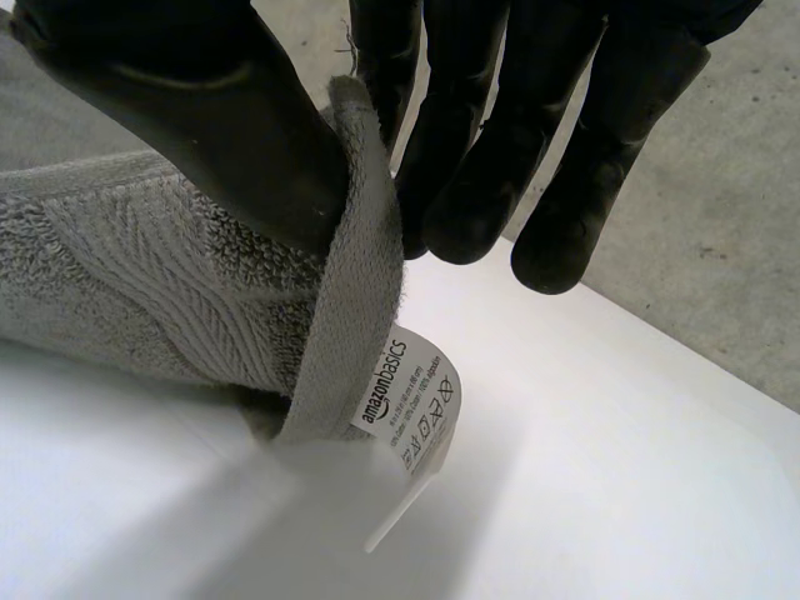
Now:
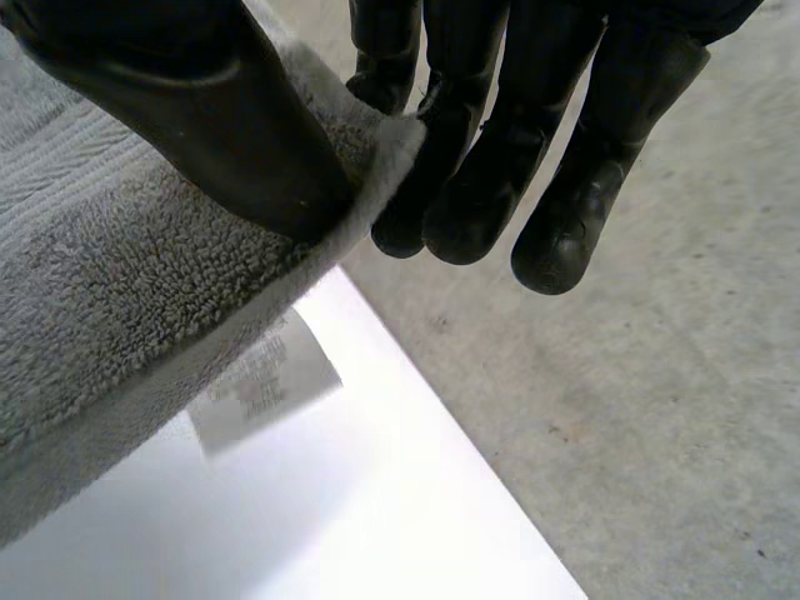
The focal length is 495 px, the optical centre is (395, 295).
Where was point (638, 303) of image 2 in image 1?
[760, 68]
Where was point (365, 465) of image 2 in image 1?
[531, 321]
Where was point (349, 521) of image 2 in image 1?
[547, 363]
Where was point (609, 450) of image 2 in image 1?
[781, 247]
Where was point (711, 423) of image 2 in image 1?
out of view
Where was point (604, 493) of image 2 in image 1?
[791, 297]
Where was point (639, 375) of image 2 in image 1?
[789, 147]
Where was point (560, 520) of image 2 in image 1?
[748, 350]
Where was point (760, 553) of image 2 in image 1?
out of view
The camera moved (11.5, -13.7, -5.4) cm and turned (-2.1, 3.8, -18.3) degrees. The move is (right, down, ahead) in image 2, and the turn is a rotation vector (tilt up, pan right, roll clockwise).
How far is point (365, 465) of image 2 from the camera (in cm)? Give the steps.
In image 1: (531, 321)
Lens distortion: small
With the camera's turn undone = (531, 321) rotated by (2.1, -3.8, 18.3) degrees = (485, 338)
Shift in y = 338 − 465 = -127 px
Pixels from centre = 338 − 295 = 43 px
Depth = (focal length × move down − pixels from centre × move ahead) / shift = (495 × (-13.7) − 43 × (-5.4)) / (-127) = (-6781.5 − (-232.2)) / (-127) = -6549.3 / (-127) = 51.6 cm
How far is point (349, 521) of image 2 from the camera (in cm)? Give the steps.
In image 1: (547, 363)
Lens distortion: small
With the camera's turn undone = (547, 363) rotated by (2.1, -3.8, 18.3) degrees = (486, 382)
Shift in y = 382 − 521 = -139 px
Pixels from centre = 382 − 295 = 87 px
Depth = (focal length × move down − pixels from centre × move ahead) / shift = (495 × (-13.7) − 87 × (-5.4)) / (-139) = (-6781.5 − (-469.8)) / (-139) = -6311.7 / (-139) = 45.4 cm
